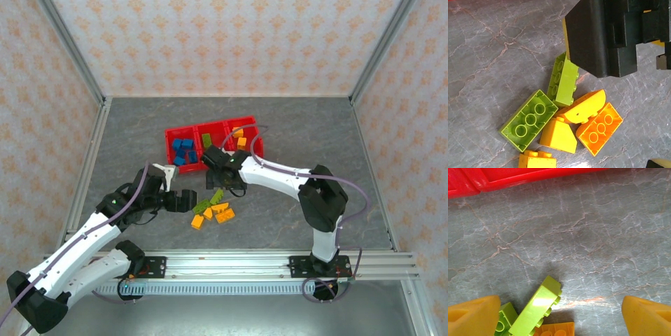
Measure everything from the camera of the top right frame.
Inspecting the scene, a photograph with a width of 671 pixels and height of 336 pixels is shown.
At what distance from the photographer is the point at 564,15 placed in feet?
0.976

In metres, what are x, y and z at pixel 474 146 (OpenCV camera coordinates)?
(-0.090, 0.066, 0.212)

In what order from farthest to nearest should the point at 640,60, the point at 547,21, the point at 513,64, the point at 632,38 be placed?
the point at 640,60 > the point at 547,21 > the point at 513,64 > the point at 632,38

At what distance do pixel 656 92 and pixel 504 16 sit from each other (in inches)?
10.27

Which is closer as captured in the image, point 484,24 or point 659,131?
point 484,24

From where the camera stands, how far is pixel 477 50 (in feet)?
0.765

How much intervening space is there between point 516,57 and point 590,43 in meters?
0.126

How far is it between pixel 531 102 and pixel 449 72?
9.5cm

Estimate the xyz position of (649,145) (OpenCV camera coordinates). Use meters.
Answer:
(0.134, 0.092, 0.324)

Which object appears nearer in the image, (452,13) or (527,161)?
(527,161)

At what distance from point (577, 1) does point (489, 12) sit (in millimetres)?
131

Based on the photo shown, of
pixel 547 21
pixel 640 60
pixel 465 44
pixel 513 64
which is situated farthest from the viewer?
pixel 640 60

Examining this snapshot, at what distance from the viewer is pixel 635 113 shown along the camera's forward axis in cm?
32.3

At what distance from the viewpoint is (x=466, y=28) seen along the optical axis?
23.2 centimetres

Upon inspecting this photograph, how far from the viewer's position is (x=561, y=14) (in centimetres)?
29.5

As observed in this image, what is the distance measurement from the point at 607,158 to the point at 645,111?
9.9cm

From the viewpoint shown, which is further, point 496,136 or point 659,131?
point 659,131

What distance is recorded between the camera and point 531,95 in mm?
232

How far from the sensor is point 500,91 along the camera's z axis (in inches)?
9.29

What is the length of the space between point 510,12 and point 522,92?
101mm

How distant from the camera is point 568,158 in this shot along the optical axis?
10.23 inches

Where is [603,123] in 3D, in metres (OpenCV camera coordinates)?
(0.054, 0.049, 0.269)

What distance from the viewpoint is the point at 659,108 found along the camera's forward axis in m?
0.348
